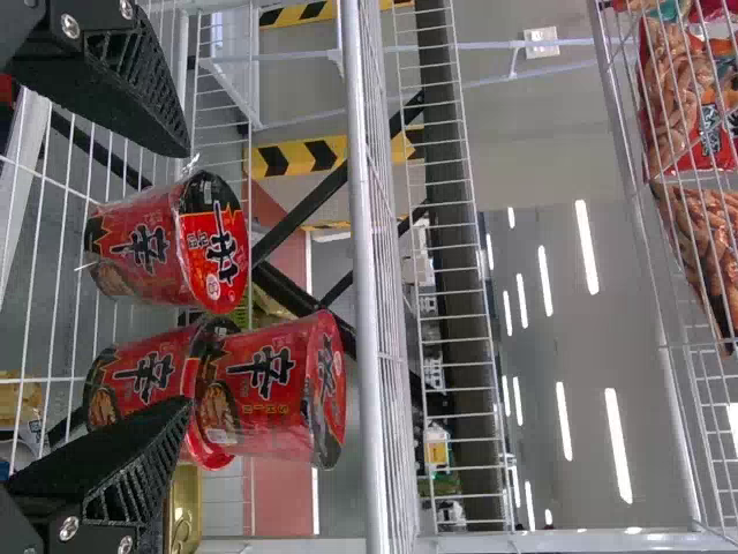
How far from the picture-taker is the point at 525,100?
5.294 feet

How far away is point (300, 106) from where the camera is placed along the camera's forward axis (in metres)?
1.755

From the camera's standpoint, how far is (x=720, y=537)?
431mm

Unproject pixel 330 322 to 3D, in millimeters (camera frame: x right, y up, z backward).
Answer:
(-42, -46, -434)

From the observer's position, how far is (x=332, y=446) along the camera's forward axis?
40.6cm

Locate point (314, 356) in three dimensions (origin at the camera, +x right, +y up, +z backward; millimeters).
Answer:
(-50, -68, -378)

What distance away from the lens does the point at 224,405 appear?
0.369 metres

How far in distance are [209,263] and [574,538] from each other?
1.461 feet

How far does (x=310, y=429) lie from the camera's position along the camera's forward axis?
1.162 ft

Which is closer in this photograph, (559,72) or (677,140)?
(677,140)

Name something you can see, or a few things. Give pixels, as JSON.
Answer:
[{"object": "snack bags", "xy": [679, 105]}]

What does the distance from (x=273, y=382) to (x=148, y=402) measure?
0.355ft

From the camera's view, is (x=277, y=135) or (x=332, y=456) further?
(x=277, y=135)

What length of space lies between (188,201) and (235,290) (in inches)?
4.31

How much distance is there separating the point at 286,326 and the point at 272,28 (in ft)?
6.008

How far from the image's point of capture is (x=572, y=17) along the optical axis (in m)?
1.657

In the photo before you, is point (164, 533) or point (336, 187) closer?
point (164, 533)

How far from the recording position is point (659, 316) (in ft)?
1.579
